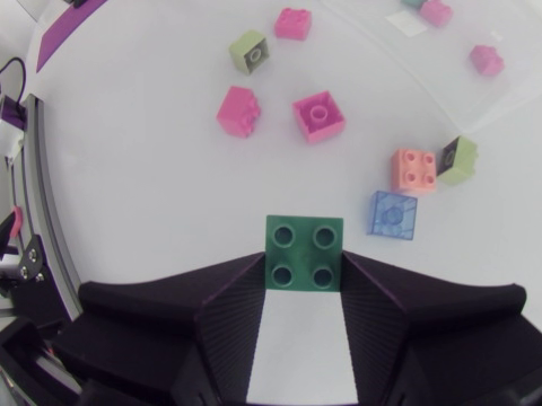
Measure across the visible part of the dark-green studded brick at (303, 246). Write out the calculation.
Actual size ≈ 2.9 cm
Opposite edges: (302, 290), (305, 216)
Apparent size = √((305 − 302)² + (290 − 216)²) = 74 px
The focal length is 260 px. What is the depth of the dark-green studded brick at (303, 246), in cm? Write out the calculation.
Distance from the camera = focal length × actual size ÷ apparent size = 260 × 2.9 ÷ 74 = 10.2 cm
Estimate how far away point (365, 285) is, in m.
0.068
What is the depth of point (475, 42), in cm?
23.6
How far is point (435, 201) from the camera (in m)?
0.196
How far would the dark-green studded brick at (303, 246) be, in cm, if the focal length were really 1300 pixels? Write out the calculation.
Distance from the camera = focal length × actual size ÷ apparent size = 1300 × 2.9 ÷ 74 = 50.9 cm
